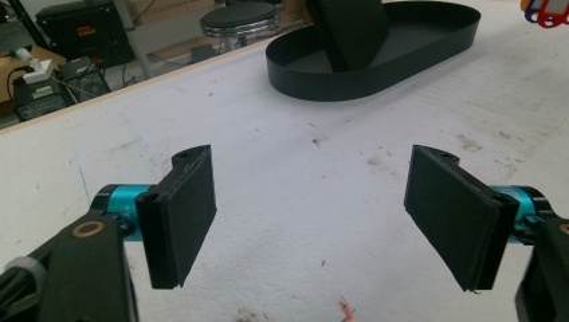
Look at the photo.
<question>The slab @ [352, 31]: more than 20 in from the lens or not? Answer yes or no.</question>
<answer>No.</answer>
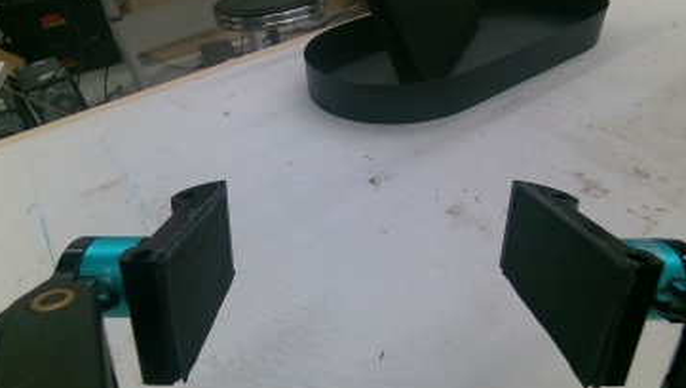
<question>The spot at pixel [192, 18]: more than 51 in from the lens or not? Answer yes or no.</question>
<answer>Yes.</answer>
